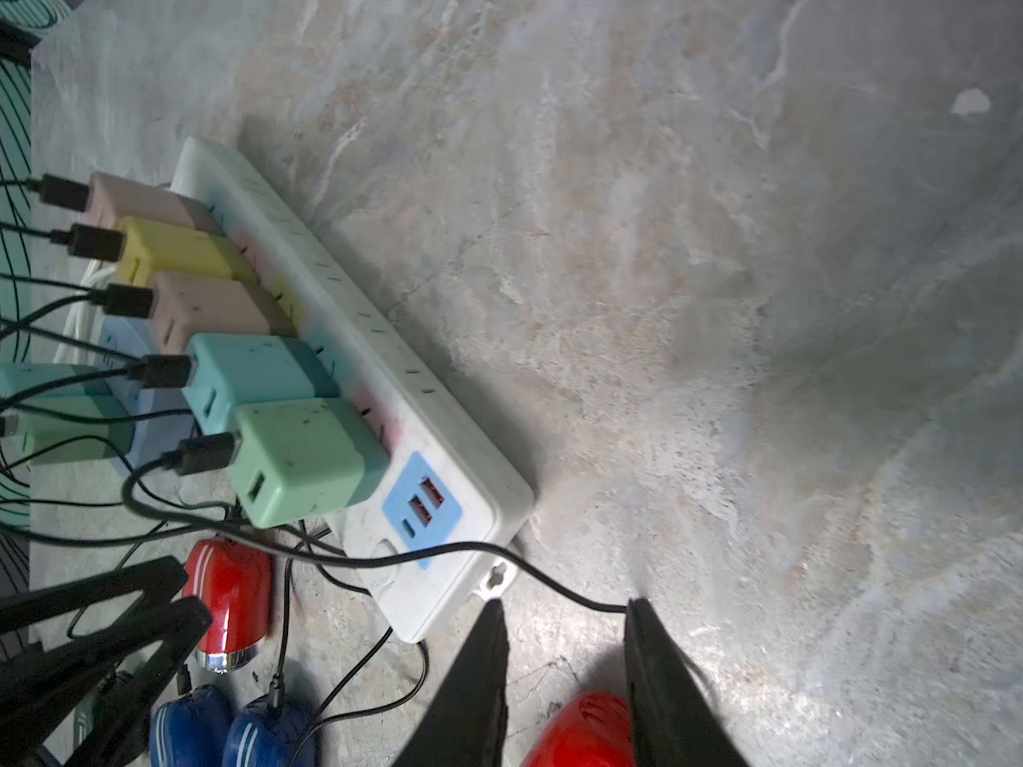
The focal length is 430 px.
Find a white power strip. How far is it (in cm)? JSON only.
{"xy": [451, 493], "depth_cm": 17.1}
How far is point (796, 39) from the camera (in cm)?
14.7
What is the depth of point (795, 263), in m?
0.146
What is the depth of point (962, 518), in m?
0.126
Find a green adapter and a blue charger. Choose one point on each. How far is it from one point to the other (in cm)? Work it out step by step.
Green adapter: at (311, 461), depth ≈ 16.0 cm
Blue charger: at (123, 333), depth ≈ 30.3 cm
Offset in the image plane ≈ 22.3 cm
Depth offset = 30.3 − 16.0 = 14.3 cm
Straight-line distance = √(offset in the image plane² + depth offset²) = √(22.3² + 14.3²) = 26.5 cm
